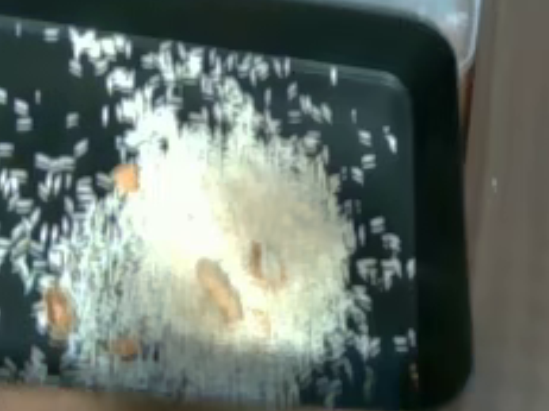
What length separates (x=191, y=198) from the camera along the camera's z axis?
0.35m

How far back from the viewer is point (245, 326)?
325 millimetres

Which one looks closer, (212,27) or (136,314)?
(136,314)

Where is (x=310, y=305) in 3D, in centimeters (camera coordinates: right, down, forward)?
(1.6, 4.2, 33.4)

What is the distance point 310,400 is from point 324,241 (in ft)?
0.23

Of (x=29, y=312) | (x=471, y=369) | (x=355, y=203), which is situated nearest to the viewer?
(x=471, y=369)

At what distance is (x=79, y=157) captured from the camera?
349mm

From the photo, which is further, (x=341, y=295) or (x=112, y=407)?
(x=341, y=295)

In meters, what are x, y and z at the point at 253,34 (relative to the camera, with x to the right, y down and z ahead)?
(-0.010, -0.084, 0.375)

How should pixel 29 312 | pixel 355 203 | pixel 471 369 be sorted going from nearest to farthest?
pixel 471 369 → pixel 29 312 → pixel 355 203

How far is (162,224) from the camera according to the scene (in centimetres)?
34.0

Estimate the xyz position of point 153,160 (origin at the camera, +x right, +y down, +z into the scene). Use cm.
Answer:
(-5.4, -2.1, 35.3)

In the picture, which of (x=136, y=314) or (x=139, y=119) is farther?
(x=139, y=119)

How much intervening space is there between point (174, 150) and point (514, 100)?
0.18 metres

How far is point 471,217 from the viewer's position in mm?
364

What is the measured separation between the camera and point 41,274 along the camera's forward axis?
325 mm

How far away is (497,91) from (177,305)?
0.657 feet

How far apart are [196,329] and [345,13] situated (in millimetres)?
161

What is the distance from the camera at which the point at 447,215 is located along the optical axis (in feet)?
1.11

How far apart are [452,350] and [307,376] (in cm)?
6.0

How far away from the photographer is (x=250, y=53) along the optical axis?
385 mm

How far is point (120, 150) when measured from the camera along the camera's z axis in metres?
0.35

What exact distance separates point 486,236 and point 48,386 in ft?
0.66
